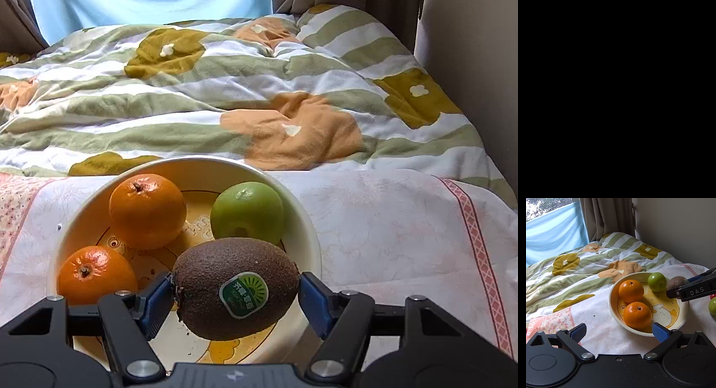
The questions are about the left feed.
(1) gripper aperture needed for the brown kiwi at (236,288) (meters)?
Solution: 0.052
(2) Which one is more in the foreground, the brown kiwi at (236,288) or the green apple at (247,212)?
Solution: brown kiwi
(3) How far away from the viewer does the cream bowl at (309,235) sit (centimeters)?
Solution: 21.1
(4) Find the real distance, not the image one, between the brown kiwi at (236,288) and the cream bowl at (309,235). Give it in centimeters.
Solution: 10.7
